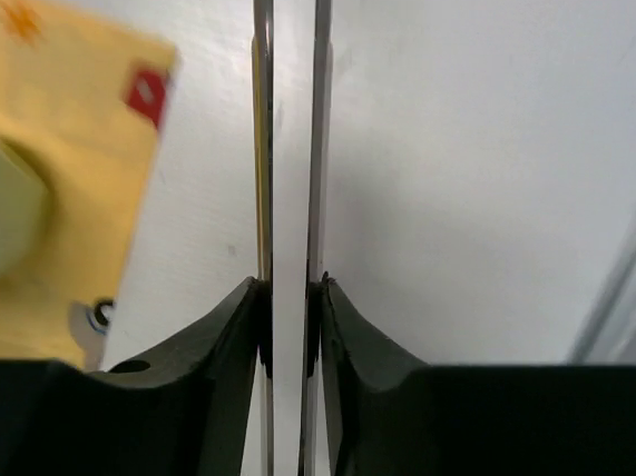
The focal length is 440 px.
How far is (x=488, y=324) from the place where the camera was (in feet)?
0.773

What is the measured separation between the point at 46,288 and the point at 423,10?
0.791 feet

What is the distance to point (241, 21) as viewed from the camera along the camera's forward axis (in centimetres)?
20.5

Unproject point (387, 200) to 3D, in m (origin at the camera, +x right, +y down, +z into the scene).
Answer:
(0.035, -0.019, 0.222)

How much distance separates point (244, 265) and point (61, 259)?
9.9cm

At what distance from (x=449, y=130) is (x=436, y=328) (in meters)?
0.104

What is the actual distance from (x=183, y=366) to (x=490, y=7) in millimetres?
210

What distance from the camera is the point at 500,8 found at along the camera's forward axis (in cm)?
20.3

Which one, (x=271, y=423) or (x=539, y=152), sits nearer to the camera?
(x=539, y=152)

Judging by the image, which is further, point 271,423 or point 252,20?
point 271,423

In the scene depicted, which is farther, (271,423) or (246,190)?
(271,423)

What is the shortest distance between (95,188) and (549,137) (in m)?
0.231

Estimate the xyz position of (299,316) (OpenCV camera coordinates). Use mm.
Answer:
(-10, 43, 236)

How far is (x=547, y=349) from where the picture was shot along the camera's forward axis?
0.782 ft

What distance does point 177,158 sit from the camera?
219 millimetres

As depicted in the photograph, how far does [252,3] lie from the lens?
0.668 ft

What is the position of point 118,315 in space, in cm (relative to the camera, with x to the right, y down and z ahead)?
(-11.0, 4.3, 23.8)

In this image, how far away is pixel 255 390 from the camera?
0.247m

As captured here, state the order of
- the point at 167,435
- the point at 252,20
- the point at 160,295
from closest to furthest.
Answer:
the point at 167,435 < the point at 252,20 < the point at 160,295

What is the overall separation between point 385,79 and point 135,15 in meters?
0.124

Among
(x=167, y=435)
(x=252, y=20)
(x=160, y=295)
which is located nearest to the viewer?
(x=167, y=435)

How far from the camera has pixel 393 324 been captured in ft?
0.776

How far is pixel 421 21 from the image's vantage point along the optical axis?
0.205 meters
